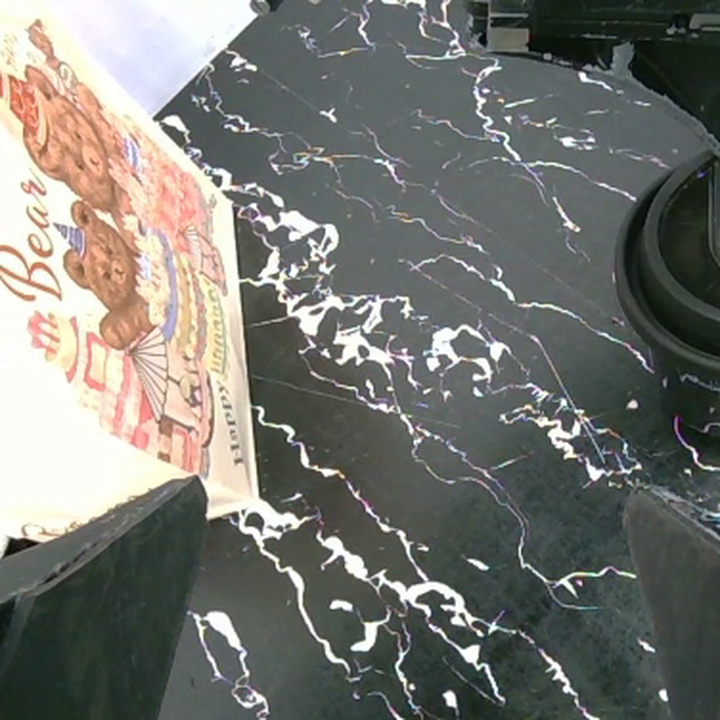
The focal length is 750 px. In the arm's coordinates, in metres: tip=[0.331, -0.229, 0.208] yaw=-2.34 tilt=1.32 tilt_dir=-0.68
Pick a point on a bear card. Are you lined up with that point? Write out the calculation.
Bear card: at (31, 362)
Where the gripper would land if lowered straight down: (566, 642)
Error right in the picture ~ -0.160 m
Error up in the picture ~ 0.080 m
Picture right, in the arm's axes = (cos(yaw), sin(yaw)) = (cos(-2.34), sin(-2.34)) = (-0.696, -0.718)
Picture up, in the arm's axes = (-sin(yaw), cos(yaw)) = (0.718, -0.696)
Move = error right * picture right + error up * picture up = -0.160 * (-0.696, -0.718) + 0.080 * (0.718, -0.696) = (0.169, 0.059) m
Goal = tip + move = (0.331, -0.229) + (0.169, 0.059) = (0.500, -0.170) m
Length of the move = sqrt(0.169**2 + 0.059**2) = 0.179 m
Lined up (within 0.02 m)? 0.179 >= 0.02, so no
